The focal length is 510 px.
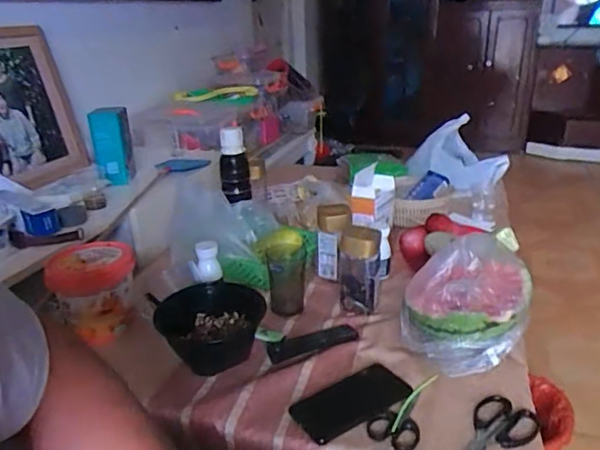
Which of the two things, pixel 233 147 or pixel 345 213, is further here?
pixel 233 147

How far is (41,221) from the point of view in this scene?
965 millimetres

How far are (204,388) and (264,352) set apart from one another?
0.11 metres

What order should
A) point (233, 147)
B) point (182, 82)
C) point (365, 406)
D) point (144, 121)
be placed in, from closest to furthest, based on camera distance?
1. point (365, 406)
2. point (233, 147)
3. point (144, 121)
4. point (182, 82)

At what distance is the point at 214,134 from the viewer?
151.3 centimetres

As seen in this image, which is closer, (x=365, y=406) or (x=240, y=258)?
(x=365, y=406)

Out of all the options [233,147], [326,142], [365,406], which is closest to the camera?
[365,406]

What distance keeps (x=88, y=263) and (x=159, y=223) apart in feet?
1.32

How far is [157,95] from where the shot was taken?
1.87 m

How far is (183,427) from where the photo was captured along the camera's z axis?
666mm

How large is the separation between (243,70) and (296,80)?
230mm

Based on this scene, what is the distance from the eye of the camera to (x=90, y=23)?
1492 mm

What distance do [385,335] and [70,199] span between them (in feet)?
2.41

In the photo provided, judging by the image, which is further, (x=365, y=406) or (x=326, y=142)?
(x=326, y=142)

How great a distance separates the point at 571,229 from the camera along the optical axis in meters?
2.01

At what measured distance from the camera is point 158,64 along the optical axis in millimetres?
1815

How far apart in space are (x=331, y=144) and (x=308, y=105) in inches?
17.03

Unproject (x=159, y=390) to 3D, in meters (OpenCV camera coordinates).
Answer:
(-0.203, 0.239, 0.730)

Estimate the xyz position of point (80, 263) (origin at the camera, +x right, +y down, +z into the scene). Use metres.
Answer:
(-0.352, 0.061, 0.812)

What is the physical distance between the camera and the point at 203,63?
2051 mm

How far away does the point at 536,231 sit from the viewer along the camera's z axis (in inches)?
80.70

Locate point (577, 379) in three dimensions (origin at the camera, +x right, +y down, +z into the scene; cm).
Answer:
(70.1, 39.1, 127.6)

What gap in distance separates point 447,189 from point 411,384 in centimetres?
61.7
